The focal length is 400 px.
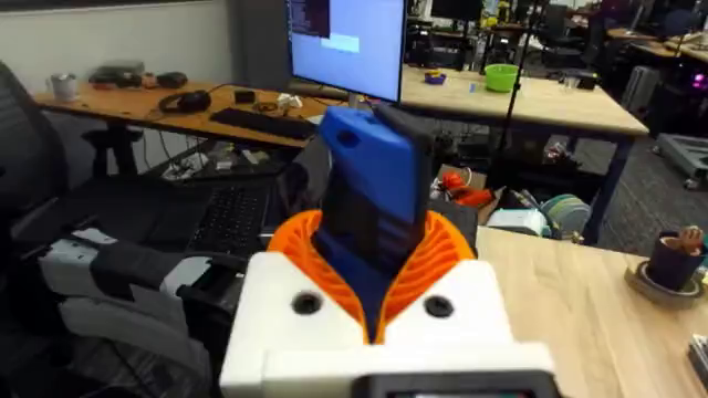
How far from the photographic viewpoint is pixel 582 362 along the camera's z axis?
587 millimetres

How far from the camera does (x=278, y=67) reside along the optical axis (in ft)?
10.50

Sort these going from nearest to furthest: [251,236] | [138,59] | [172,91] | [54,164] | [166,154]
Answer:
[251,236], [54,164], [172,91], [138,59], [166,154]

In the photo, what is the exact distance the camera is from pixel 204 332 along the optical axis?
38.8 cm

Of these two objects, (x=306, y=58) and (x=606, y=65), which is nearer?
(x=306, y=58)

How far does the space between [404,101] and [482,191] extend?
1.26 m

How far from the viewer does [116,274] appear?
0.41 meters

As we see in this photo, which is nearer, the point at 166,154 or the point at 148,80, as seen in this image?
the point at 148,80

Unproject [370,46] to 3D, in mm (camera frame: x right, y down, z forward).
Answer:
(40, -532, 1473)

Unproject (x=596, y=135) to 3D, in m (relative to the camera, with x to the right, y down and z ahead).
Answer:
(1.200, -0.291, 2.043)

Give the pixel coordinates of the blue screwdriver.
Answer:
(374,194)

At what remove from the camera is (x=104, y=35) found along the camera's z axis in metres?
2.23

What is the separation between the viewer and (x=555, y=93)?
2.52 meters

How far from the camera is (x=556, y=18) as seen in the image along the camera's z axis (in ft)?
18.28

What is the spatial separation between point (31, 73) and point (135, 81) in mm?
424

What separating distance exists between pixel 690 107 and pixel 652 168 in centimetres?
114.5

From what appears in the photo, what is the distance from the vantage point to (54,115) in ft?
6.35

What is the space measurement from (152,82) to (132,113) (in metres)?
0.47
